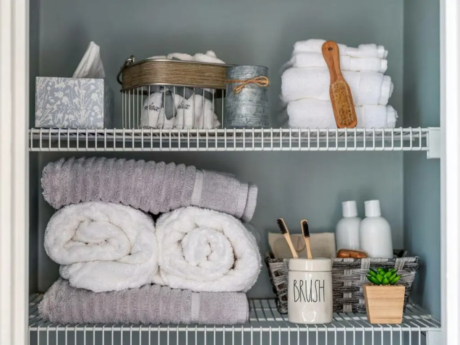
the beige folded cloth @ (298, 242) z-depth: 2.00 m
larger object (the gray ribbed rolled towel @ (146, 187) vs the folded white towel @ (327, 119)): the gray ribbed rolled towel
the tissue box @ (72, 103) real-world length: 0.16 m
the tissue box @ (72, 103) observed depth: 1.76 m
